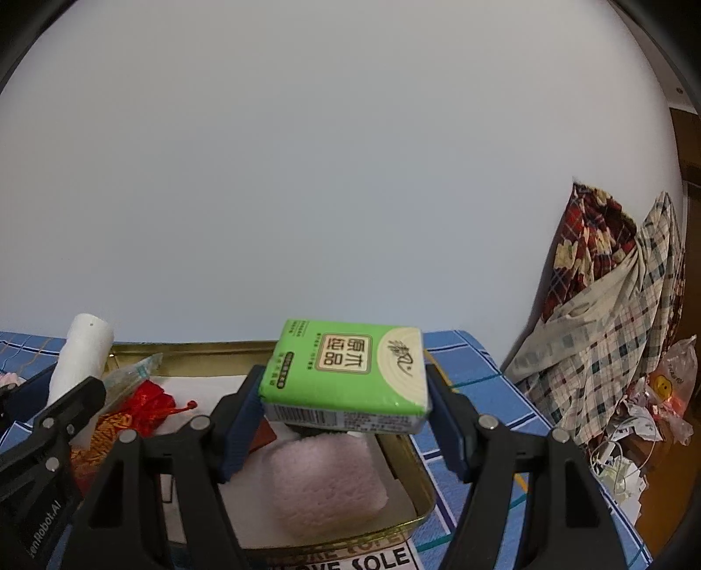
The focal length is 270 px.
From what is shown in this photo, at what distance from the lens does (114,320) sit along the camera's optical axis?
283 mm

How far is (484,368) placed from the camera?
31.8cm

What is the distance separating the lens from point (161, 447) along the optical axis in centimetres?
6.1

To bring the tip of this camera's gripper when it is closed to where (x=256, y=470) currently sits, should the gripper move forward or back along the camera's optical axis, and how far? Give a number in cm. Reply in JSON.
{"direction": "forward", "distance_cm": 4.0}

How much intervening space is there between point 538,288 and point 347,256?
410mm

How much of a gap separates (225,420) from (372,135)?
1.012 feet

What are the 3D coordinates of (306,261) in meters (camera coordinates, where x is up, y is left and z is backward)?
(0.045, 0.045, -0.318)

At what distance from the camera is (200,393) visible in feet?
0.792

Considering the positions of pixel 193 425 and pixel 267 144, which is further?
pixel 267 144

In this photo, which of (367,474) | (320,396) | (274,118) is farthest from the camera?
(274,118)

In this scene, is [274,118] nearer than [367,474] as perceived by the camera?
No

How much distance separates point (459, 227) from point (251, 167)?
0.921ft

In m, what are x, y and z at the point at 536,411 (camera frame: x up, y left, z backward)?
(-0.131, -0.224, -0.232)

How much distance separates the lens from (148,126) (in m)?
0.202

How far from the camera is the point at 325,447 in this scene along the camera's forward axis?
16.7 centimetres

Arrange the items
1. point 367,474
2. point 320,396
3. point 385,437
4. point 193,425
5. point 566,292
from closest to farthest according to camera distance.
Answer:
point 193,425 → point 320,396 → point 367,474 → point 385,437 → point 566,292

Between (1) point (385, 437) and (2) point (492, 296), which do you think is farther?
(2) point (492, 296)

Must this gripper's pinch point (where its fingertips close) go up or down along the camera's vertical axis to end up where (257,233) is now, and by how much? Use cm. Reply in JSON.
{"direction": "up", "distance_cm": 11.1}

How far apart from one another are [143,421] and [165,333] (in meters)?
0.200

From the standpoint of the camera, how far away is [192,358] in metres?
0.253

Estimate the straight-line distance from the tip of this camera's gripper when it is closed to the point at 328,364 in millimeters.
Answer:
18

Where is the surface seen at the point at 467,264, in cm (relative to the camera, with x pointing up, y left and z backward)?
(5.2, -18.7, -37.4)

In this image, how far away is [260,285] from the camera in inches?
12.51

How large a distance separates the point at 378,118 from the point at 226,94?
17.8 cm

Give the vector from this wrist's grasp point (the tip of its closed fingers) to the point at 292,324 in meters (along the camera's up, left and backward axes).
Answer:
(0.024, 0.027, -0.006)

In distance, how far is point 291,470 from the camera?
148 mm

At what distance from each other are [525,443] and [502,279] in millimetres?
412
